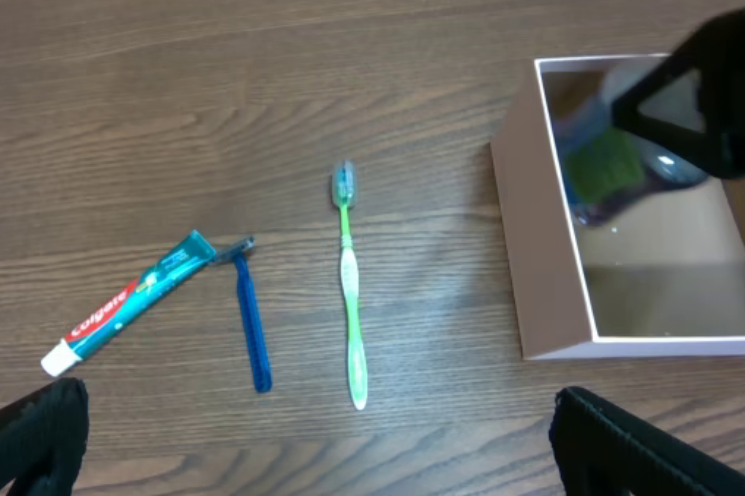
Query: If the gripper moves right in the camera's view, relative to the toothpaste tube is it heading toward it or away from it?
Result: Away from it
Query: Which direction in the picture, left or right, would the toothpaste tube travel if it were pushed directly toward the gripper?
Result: Right
